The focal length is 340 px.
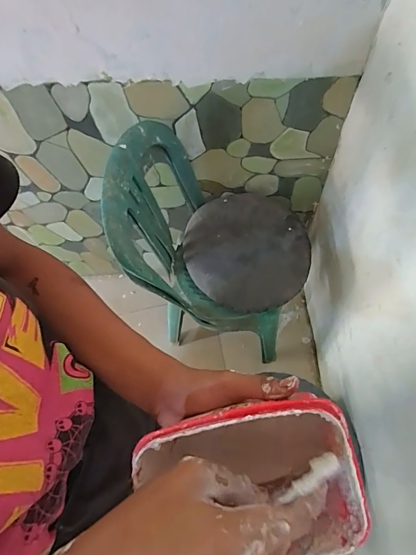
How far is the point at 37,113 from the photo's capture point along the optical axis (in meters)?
0.851

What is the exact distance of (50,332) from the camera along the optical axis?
1.230 ft

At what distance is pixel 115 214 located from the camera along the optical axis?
2.328 feet

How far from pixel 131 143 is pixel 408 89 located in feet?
1.932

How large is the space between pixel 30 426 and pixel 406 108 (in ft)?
2.429

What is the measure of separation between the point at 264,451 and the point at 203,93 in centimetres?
77.7

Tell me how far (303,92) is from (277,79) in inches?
3.16

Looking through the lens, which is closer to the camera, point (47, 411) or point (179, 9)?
point (47, 411)

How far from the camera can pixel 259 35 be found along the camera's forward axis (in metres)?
0.671

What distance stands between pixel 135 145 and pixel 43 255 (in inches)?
18.62

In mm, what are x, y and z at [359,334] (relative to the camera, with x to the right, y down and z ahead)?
(431, 156, 927)

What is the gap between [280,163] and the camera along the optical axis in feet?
3.336

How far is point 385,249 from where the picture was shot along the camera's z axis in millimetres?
706

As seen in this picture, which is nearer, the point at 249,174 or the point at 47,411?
the point at 47,411

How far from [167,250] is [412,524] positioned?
89.5 cm

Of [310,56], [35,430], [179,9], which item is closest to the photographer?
[35,430]

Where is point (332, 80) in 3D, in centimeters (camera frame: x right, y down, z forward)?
(31.0, -48.9, 77.0)

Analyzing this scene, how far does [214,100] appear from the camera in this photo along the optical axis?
816 mm

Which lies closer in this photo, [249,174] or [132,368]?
[132,368]

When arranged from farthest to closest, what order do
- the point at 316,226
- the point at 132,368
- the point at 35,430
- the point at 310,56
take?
the point at 316,226, the point at 310,56, the point at 132,368, the point at 35,430

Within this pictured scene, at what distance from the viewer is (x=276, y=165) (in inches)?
40.23

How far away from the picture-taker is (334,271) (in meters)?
1.105

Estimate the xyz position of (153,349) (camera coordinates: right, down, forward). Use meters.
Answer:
(-0.053, 0.072, 0.371)
